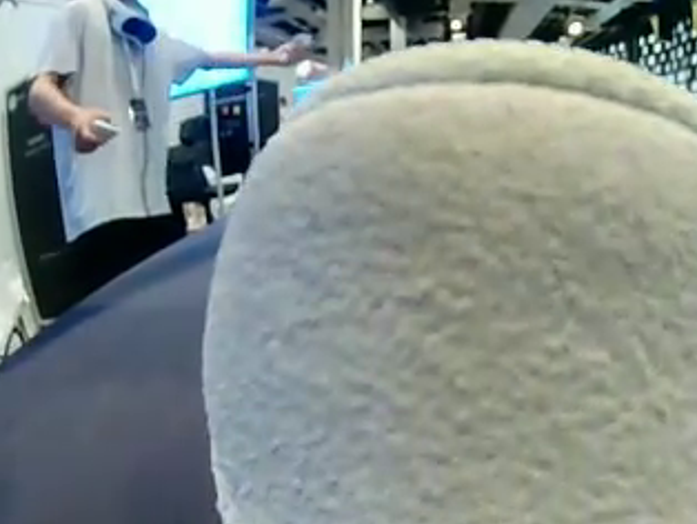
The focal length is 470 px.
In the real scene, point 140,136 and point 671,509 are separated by 53.6 in, point to point.
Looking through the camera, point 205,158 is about 147.5 in away.
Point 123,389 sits 9.9 in from the camera.
